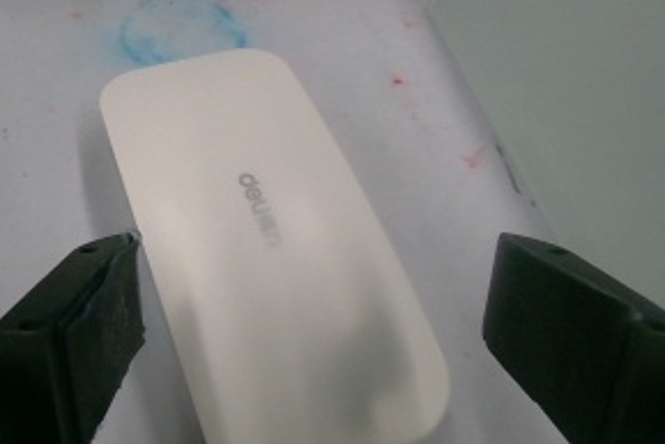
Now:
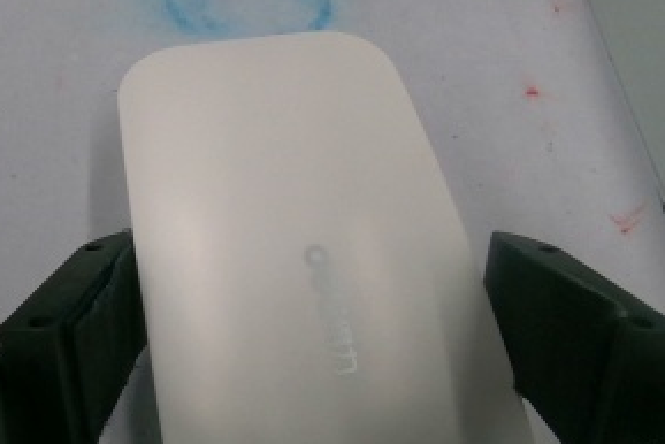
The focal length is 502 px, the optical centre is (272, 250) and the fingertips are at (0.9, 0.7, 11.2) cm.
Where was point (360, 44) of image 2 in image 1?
[265, 53]
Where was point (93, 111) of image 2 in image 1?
[78, 125]
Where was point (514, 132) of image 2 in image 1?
[387, 108]
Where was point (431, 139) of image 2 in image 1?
[327, 122]
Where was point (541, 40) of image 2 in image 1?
[399, 47]
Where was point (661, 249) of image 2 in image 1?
[498, 174]
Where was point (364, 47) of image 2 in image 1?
[269, 58]
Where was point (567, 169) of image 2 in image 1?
[427, 129]
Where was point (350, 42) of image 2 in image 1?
[259, 56]
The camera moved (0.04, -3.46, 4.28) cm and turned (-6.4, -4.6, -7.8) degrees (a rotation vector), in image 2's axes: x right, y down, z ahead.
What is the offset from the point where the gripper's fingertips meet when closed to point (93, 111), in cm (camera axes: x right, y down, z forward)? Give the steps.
Match in image 1: (78, 125)
Lens distortion: small
Without the rotation = (78, 125) rotated by (6.4, 4.6, 7.8) degrees = (139, 45)
Parallax in y = 45 - 111 = -66 px
Pixels from centre = 45 - 250 = -205 px
Depth = (focal length * move down - pixels from centre * move ahead) / parallax = (502 * (-3.46) - (-205) * 4.28) / (-66) = (-1736.92 - (-877.4)) / (-66) = -859.52 / (-66) = 13.0 cm
Right of the camera = (x - centre x) * depth / focal length = (93 - 272) * 13.0 / 502 = -4.6 cm
Down from the camera = (y - centre y) * depth / focal length = (111 - 250) * 13.0 / 502 = -3.6 cm
From the fingertips = (right, down, depth) - fingertips = (-4.6, -3.6, 13.0) - (0.9, 0.7, 11.2) = (-5.5, -4.3, 1.8) cm
Between the fingers? no
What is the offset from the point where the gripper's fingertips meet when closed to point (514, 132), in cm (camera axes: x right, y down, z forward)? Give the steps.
Match in image 1: (387, 108)
Lens distortion: small
Without the rotation = (387, 108) rotated by (6.4, 4.6, 7.8) degrees = (459, 62)
Parallax in y = 62 - 132 = -70 px
Pixels from centre = 62 - 250 = -188 px
Depth = (focal length * move down - pixels from centre * move ahead) / parallax = (502 * (-3.46) - (-188) * 4.28) / (-70) = (-1736.92 - (-804.64)) / (-70) = -932.28 / (-70) = 13.3 cm
Right of the camera = (x - centre x) * depth / focal length = (514 - 272) * 13.3 / 502 = 6.4 cm
Down from the camera = (y - centre y) * depth / focal length = (132 - 250) * 13.3 / 502 = -3.1 cm
From the fingertips = (right, down, depth) - fingertips = (6.4, -3.1, 13.3) - (0.9, 0.7, 11.2) = (5.5, -3.8, 2.1) cm
Between the fingers? no
